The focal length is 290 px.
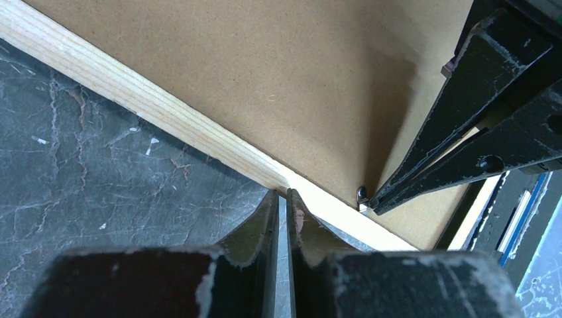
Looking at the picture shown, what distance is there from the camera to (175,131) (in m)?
0.12

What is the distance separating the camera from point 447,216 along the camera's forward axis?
22.6 centimetres

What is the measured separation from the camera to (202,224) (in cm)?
15.6

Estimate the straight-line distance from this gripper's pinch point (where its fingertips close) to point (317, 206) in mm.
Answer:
25

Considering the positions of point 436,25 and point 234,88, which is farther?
point 436,25

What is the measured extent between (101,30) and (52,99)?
0.117 ft

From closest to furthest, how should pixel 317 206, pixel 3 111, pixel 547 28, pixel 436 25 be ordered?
pixel 547 28 → pixel 3 111 → pixel 317 206 → pixel 436 25

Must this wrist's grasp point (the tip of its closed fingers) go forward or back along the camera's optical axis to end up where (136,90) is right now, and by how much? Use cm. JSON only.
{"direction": "back", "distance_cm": 3.4}

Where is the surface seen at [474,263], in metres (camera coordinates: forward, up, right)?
(0.033, -0.012, 0.022)

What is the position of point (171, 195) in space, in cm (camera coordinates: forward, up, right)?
(14.6, -1.8, -5.8)

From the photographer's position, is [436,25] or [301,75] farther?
[436,25]

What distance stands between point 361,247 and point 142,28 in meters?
0.17

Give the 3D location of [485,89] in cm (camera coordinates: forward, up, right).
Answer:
(10.4, 2.6, 7.3)

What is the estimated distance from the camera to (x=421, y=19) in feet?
0.58

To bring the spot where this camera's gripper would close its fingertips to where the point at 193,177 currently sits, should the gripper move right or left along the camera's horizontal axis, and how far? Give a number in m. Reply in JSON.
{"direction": "left", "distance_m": 0.046}

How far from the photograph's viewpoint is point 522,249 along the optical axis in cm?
30.8

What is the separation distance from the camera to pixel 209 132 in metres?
0.13

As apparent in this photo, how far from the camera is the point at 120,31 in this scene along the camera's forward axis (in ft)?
0.38

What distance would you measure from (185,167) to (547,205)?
1.254 ft

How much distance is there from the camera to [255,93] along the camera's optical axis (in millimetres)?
142

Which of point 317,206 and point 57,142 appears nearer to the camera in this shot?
point 57,142

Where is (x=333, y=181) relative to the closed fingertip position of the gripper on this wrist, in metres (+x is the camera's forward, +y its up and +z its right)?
(0.024, 0.006, 0.031)

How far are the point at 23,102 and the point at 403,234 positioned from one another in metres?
0.23

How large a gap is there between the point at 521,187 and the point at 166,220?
1.086 feet

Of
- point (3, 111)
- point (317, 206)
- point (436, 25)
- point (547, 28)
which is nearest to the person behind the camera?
point (547, 28)

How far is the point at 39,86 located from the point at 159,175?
0.194 ft

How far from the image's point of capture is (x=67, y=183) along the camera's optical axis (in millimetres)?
126
